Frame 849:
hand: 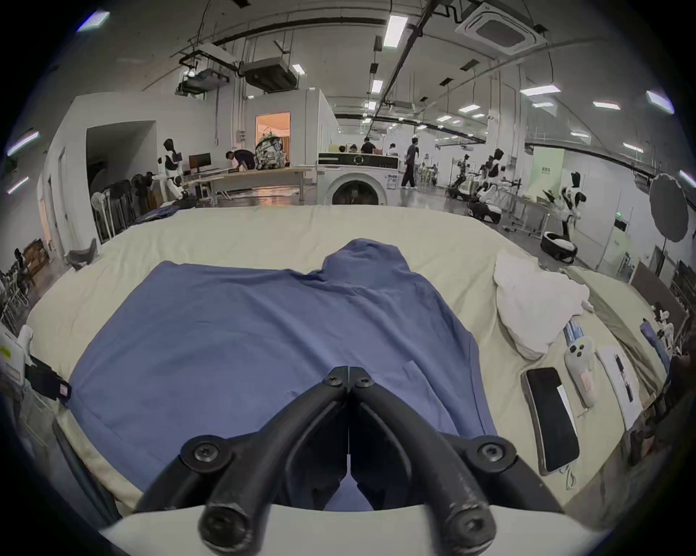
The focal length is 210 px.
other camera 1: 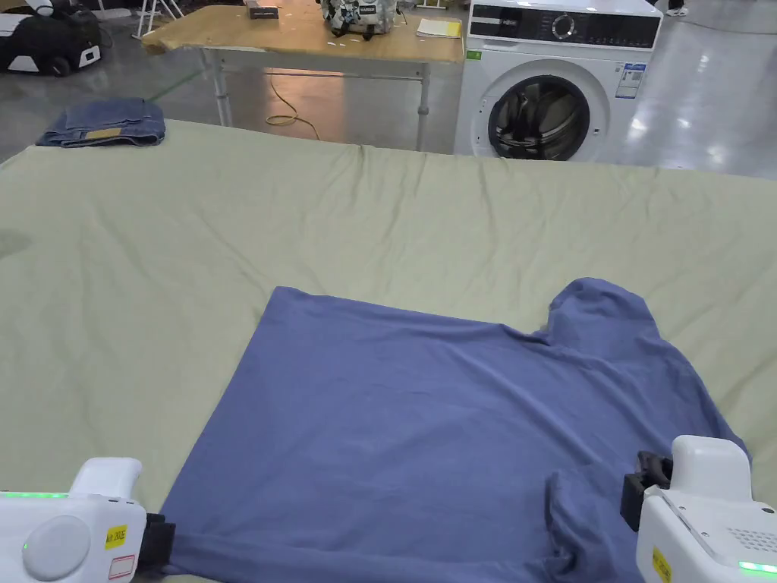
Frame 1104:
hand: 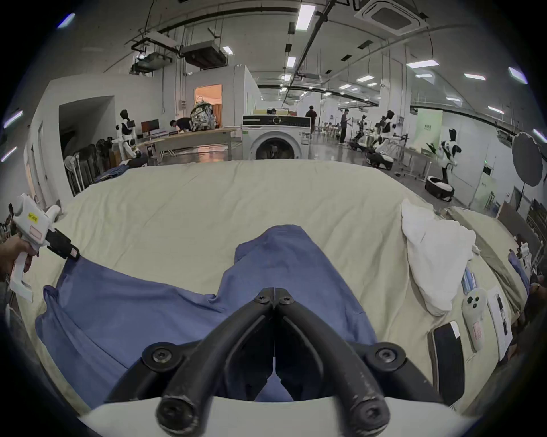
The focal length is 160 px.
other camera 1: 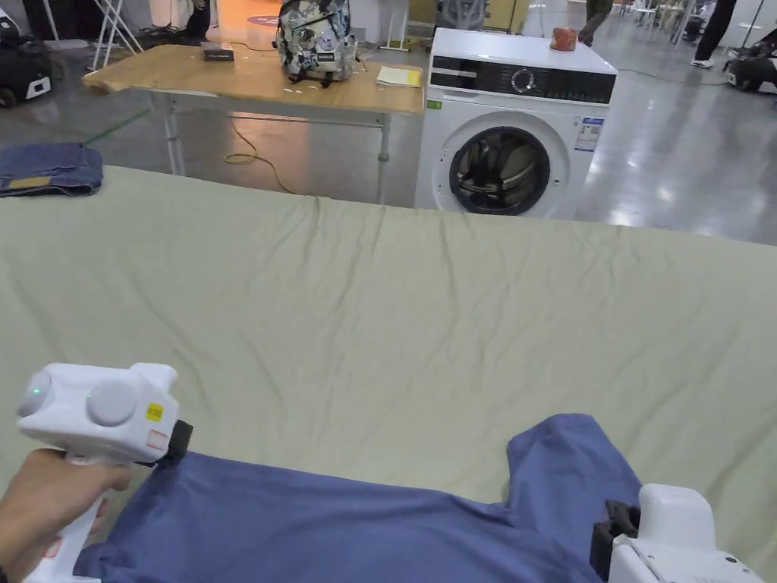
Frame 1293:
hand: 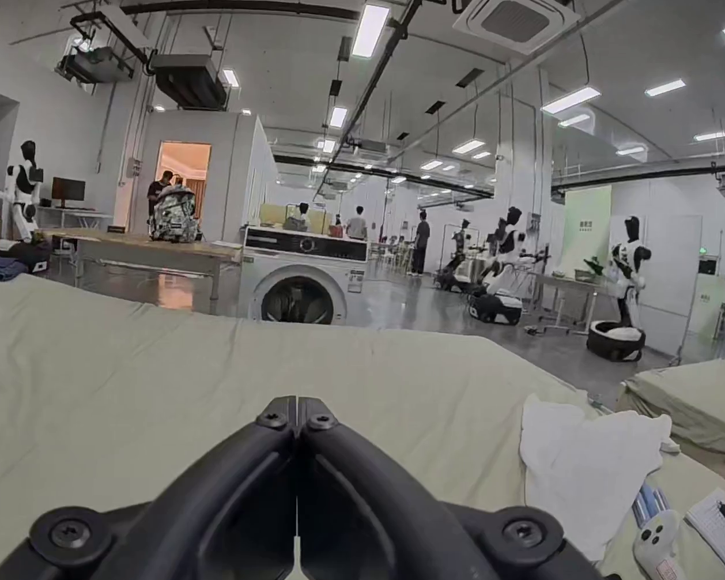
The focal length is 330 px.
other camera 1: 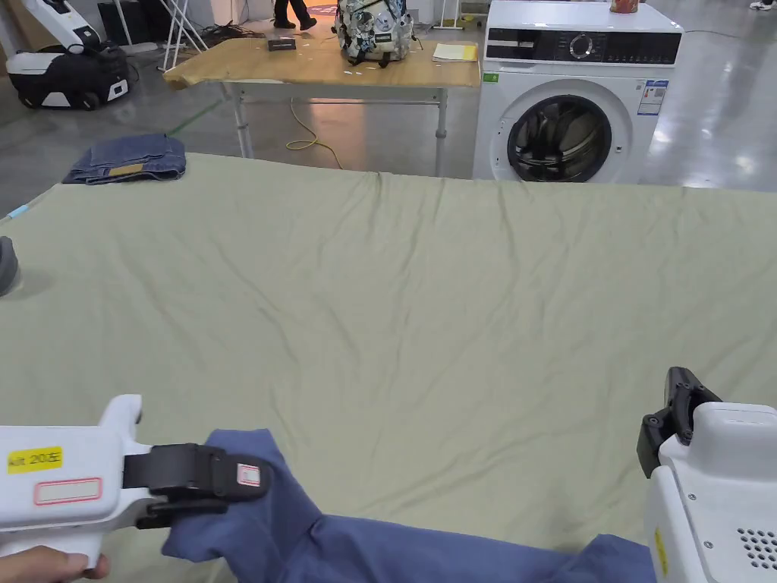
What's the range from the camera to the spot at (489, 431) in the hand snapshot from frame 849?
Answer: 152 mm
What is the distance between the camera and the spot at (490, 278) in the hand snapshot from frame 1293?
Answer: 4417 mm
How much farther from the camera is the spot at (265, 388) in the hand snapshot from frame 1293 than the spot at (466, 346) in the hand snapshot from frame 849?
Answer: 308 mm
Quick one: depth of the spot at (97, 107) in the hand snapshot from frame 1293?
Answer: 4138 mm
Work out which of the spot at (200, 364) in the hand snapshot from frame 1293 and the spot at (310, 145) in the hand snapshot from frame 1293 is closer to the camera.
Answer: the spot at (200, 364) in the hand snapshot from frame 1293
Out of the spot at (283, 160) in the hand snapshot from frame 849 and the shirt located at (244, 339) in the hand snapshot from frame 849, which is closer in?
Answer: the shirt located at (244, 339) in the hand snapshot from frame 849
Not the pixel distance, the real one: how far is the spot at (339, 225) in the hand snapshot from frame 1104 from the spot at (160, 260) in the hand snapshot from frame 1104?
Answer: 392 mm
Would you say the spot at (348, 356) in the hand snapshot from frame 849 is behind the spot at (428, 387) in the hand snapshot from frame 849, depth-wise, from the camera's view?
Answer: yep
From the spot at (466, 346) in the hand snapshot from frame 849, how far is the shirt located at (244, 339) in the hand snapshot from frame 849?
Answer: 323 mm
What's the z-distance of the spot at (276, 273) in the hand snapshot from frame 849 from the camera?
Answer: 396 mm
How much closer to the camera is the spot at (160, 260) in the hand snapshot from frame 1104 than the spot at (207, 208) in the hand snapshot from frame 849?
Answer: 698 mm
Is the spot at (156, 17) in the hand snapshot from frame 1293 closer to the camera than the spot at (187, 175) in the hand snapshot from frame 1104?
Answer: nope
